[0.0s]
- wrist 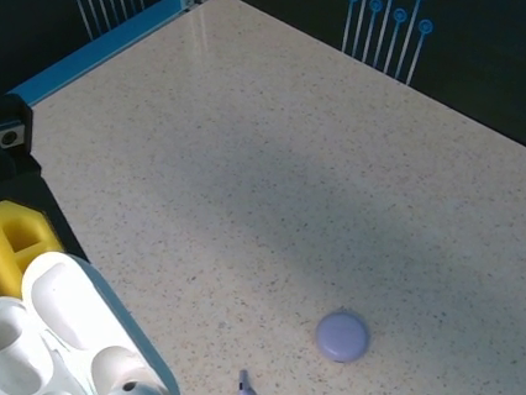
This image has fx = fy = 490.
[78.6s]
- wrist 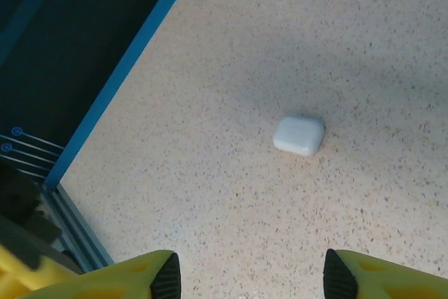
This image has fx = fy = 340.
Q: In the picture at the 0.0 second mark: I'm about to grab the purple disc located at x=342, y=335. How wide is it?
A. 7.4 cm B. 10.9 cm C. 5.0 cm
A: C. 5.0 cm
